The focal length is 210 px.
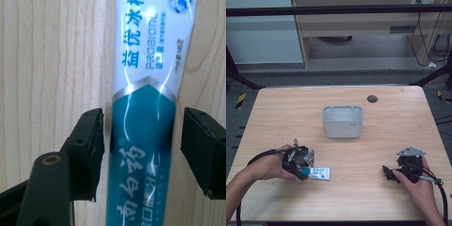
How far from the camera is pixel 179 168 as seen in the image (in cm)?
11.8

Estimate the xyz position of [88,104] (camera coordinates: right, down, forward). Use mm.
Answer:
(-15, -5, 122)

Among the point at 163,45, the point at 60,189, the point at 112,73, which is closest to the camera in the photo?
the point at 60,189

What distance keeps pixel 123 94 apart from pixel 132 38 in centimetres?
2.7

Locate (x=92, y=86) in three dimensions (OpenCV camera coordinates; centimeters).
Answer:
(-1.2, -1.6, 12.0)

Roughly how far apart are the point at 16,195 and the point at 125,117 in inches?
2.13

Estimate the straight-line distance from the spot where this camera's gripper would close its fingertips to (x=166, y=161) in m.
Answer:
0.025

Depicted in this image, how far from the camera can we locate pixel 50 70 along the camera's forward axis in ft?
0.402

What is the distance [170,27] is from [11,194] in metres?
0.094

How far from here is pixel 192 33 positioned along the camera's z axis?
0.354ft

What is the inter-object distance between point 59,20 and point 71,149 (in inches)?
3.26

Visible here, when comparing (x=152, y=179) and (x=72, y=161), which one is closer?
(x=72, y=161)

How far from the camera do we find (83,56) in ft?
0.390

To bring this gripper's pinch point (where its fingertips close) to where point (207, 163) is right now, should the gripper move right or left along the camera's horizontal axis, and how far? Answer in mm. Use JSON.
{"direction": "right", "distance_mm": 19}

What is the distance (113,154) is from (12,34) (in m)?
0.093

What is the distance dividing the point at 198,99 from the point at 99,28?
6.8 cm

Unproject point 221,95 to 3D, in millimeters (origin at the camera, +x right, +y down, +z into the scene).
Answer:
(60, -10, 110)

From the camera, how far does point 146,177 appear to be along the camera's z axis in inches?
3.86

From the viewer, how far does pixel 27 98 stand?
4.98 inches

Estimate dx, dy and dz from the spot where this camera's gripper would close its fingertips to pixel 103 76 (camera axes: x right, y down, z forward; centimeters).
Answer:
(-2.1, -2.8, 0.6)

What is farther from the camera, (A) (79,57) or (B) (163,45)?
(A) (79,57)

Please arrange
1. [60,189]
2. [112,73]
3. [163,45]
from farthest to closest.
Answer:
[112,73], [163,45], [60,189]

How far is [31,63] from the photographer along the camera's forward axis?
0.406 ft

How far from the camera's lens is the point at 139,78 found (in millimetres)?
97

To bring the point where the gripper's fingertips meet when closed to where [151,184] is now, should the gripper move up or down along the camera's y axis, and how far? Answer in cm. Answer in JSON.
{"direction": "down", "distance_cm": 2.7}

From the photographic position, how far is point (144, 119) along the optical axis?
0.096 metres

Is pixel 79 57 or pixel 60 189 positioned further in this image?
pixel 79 57
